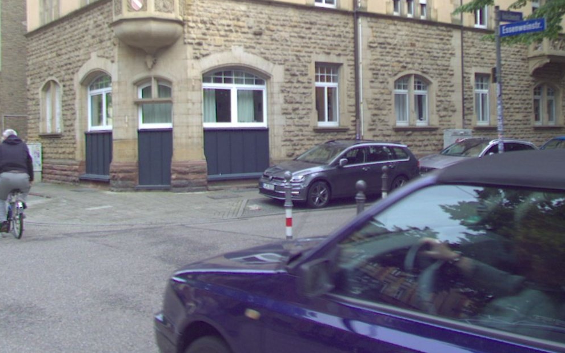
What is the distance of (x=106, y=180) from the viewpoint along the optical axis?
16401mm

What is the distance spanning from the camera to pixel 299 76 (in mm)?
17217

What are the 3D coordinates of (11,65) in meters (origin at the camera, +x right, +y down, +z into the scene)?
(-12.51, -4.98, 26.30)

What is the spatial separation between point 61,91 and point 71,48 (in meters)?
1.56

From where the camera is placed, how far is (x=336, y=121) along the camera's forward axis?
18300 mm

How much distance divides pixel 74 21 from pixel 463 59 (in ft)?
45.1

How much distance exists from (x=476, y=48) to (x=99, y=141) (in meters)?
14.2

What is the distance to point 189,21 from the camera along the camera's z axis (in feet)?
50.1

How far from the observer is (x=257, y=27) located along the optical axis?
16.4 m

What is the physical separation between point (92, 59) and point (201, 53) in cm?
366

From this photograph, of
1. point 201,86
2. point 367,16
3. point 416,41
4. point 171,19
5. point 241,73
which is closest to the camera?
point 171,19

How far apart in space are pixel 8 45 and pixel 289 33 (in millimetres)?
15866

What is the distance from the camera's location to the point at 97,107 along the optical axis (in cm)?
1823

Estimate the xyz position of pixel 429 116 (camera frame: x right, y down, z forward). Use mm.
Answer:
(5297, -2089, 20309)

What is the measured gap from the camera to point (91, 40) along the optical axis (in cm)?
1679

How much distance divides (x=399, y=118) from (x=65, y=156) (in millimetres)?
11418

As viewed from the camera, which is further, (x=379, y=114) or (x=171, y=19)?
(x=379, y=114)

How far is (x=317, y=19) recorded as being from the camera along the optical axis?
1752 cm

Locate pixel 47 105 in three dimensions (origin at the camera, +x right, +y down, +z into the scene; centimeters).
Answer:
(-837, -246, 2040)

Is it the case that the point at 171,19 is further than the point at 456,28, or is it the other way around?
the point at 456,28

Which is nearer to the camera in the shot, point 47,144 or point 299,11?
point 299,11

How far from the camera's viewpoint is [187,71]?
604 inches

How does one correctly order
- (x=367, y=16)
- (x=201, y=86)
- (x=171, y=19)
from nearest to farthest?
(x=171, y=19) → (x=201, y=86) → (x=367, y=16)
